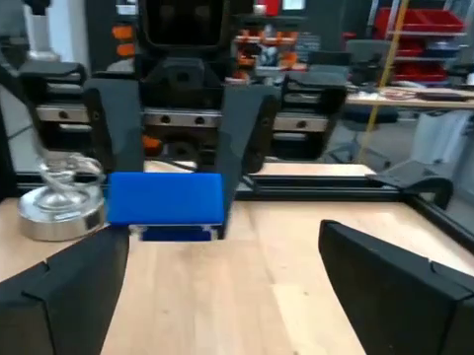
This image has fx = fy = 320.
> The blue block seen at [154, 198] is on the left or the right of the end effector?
left
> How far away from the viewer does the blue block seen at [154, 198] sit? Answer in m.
approx. 0.101 metres
